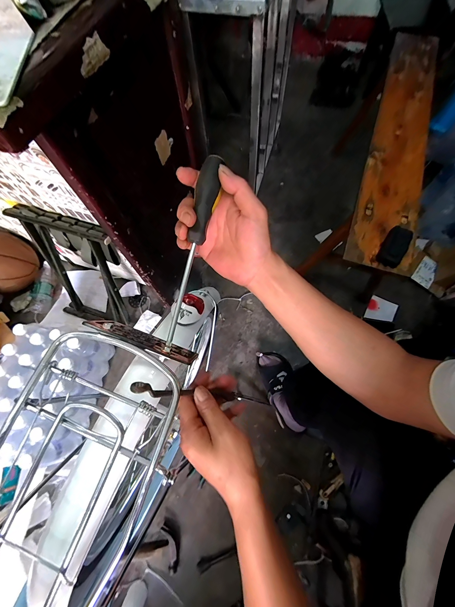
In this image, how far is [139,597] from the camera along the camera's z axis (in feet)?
2.154

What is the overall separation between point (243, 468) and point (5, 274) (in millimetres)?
1077

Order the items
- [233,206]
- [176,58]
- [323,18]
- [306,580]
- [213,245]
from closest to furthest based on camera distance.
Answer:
1. [233,206]
2. [213,245]
3. [176,58]
4. [306,580]
5. [323,18]

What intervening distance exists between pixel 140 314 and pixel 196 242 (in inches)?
30.88

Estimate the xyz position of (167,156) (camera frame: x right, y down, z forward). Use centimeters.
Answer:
(-16.4, -40.4, 66.3)

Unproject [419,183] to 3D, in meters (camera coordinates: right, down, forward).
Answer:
(0.516, -0.323, 0.648)

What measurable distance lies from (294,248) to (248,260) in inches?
31.75

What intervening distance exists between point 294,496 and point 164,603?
17.65 inches

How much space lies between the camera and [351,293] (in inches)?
39.12

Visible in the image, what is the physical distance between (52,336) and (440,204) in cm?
147.9

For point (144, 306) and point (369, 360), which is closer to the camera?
point (369, 360)

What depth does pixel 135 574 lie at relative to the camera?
2.324ft

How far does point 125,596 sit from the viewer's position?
65.2 cm

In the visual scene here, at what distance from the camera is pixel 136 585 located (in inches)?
26.40

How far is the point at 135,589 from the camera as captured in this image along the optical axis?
0.664 m

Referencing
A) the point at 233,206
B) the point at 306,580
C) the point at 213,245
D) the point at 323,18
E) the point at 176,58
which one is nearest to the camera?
the point at 233,206

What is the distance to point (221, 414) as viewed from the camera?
0.286m

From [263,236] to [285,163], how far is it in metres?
1.089

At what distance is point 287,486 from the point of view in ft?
2.479

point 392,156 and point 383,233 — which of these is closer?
point 383,233

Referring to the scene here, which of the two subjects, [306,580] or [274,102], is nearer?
[306,580]

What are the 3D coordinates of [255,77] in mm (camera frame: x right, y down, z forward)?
(68, -550, 587)

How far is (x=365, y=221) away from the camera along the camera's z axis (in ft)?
2.016
